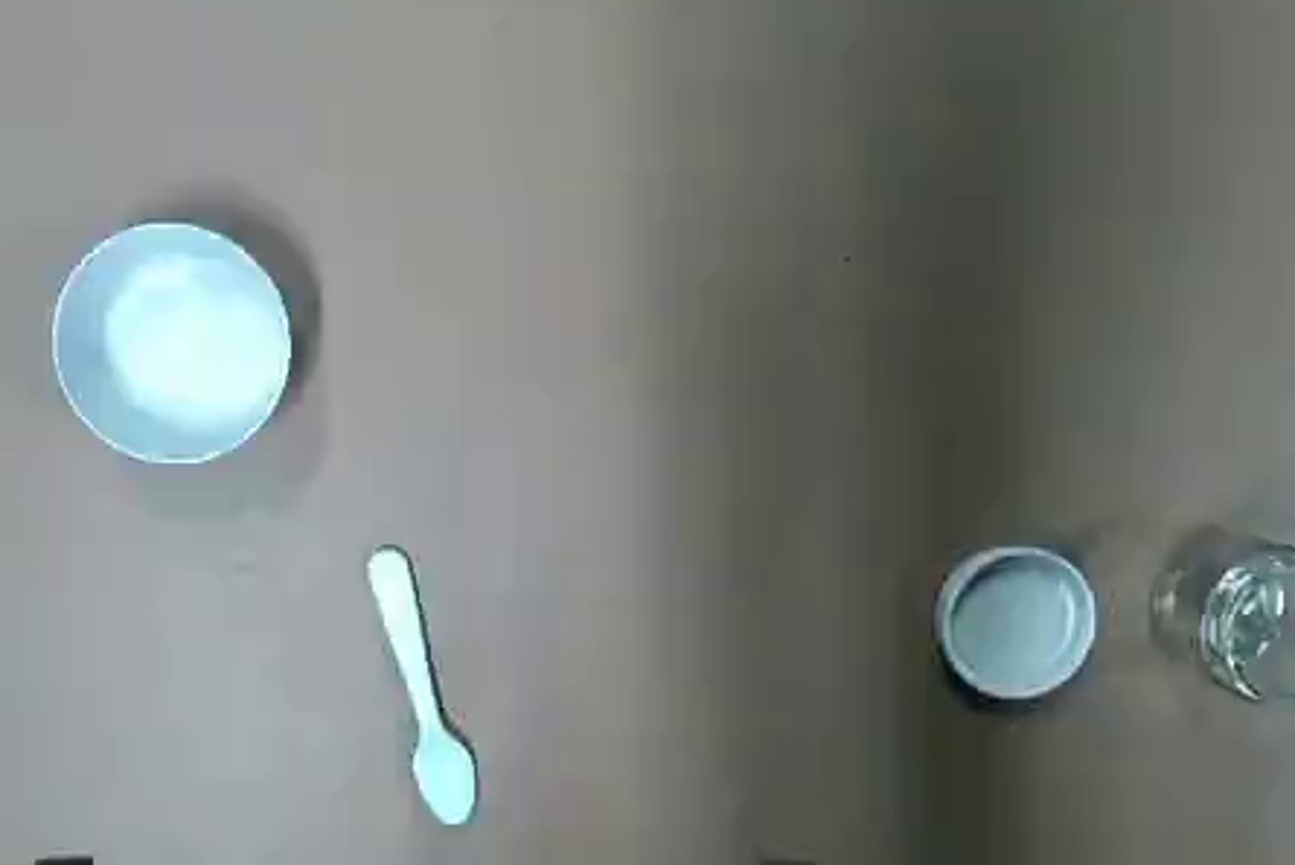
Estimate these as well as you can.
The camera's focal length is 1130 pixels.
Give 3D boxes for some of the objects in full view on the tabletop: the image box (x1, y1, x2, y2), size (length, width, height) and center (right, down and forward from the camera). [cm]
light blue bowl: [52, 224, 291, 463], [11.9, 11.6, 2.8], [-24.5, -4.8, 56.8] cm

